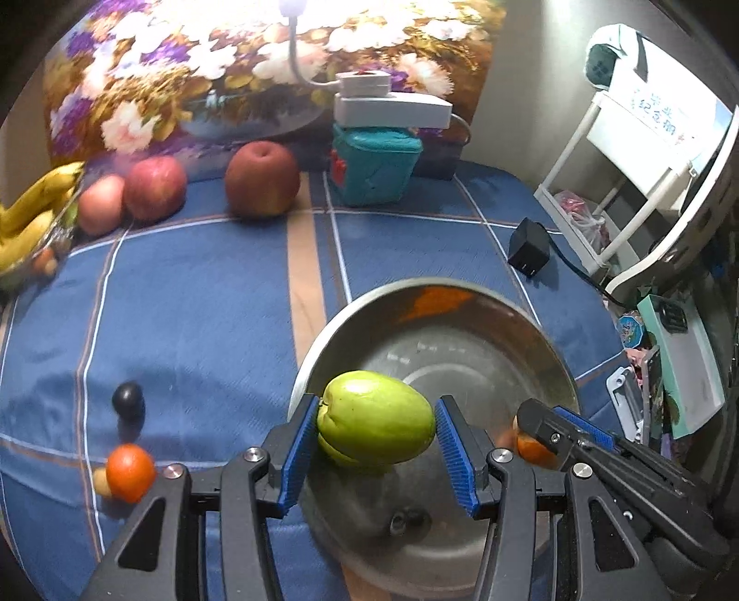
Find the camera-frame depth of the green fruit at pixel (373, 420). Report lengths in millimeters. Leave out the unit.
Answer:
97
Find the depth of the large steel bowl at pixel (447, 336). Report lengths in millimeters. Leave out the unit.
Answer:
226
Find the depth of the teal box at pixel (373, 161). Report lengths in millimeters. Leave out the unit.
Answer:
234
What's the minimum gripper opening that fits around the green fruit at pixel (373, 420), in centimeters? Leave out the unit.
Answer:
4.6
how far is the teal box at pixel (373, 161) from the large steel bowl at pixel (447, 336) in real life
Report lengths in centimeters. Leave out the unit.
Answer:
17.3
